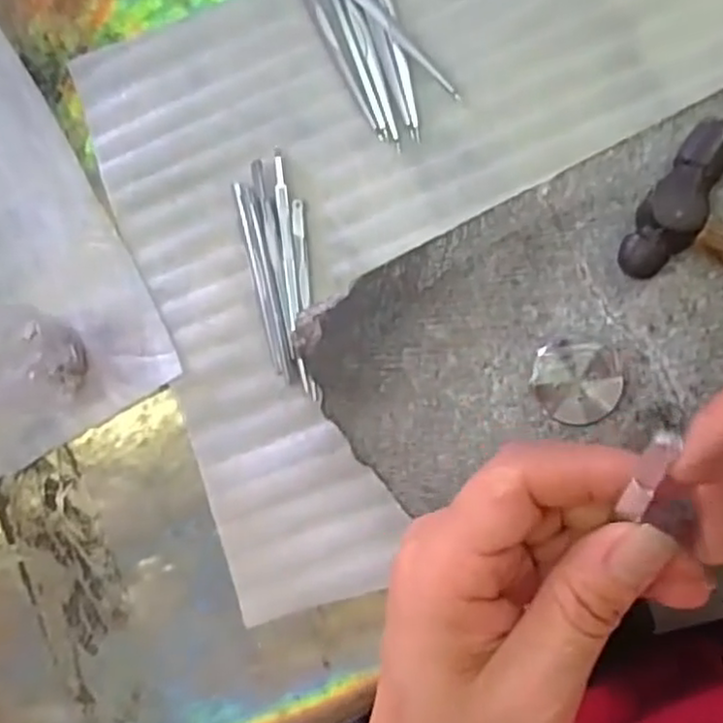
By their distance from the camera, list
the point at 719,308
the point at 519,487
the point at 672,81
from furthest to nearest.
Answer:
1. the point at 672,81
2. the point at 719,308
3. the point at 519,487

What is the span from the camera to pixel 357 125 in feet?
1.14

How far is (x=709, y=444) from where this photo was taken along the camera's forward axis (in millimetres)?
164

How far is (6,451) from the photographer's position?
1.265ft

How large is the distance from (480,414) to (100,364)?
21.5cm

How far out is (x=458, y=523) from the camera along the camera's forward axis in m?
0.18

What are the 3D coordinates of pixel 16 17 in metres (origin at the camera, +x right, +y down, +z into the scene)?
(-0.196, -0.197, 0.383)

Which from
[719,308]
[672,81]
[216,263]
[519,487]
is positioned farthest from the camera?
[216,263]

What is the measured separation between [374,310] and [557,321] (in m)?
0.08

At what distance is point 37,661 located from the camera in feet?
1.29

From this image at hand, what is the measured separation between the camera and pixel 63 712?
39.0 cm

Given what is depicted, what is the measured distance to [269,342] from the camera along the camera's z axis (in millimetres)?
357

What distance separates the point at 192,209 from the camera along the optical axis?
367 millimetres

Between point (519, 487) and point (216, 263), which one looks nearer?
point (519, 487)

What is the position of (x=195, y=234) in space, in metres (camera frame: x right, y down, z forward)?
(-0.089, -0.069, 0.366)

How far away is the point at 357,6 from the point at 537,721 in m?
0.32

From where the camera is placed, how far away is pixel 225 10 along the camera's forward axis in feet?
1.18

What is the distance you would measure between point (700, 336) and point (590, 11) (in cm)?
16.8

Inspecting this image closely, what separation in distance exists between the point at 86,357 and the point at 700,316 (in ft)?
1.00

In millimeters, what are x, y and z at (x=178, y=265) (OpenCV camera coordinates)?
(-98, -53, 368)

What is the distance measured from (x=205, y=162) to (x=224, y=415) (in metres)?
0.14

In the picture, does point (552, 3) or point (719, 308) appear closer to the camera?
point (719, 308)

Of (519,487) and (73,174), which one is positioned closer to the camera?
(519,487)
